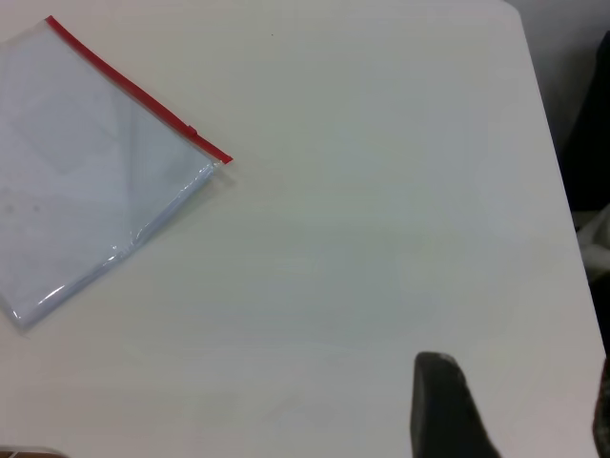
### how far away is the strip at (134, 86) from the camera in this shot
61.2 cm

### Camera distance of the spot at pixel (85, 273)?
50.0 cm

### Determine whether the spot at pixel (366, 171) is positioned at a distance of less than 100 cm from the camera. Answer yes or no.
Yes

